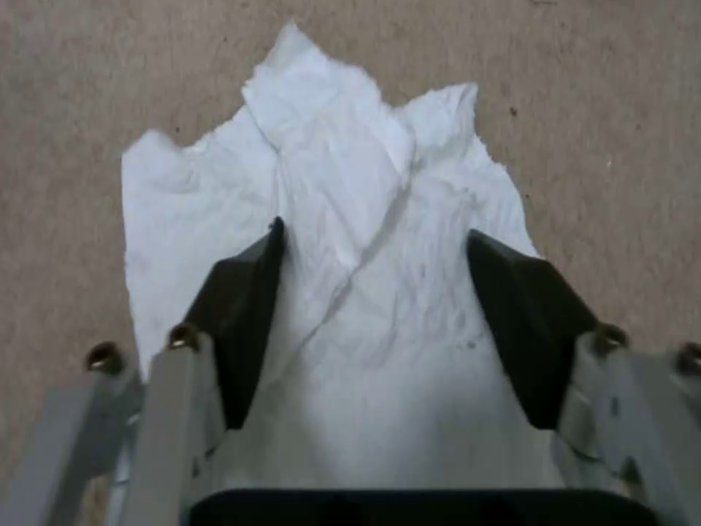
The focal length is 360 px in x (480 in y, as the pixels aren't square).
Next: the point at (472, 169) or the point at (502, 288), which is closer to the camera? the point at (502, 288)
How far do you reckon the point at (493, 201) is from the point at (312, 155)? roughly 69 mm
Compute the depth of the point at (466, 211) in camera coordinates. roughly 130 mm
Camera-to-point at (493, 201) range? roughly 134 mm
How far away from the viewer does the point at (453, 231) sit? roughly 128 mm
